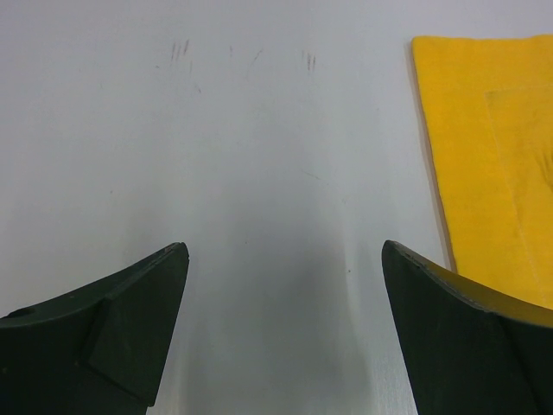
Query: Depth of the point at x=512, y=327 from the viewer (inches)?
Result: approximately 2.5 in
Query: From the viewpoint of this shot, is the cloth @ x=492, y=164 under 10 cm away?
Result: no
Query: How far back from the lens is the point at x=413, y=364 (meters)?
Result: approximately 0.114 m
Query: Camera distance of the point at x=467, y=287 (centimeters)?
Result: approximately 9.2 cm
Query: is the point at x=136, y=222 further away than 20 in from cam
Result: no
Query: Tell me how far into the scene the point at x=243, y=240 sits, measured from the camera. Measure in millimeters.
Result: approximately 182 mm
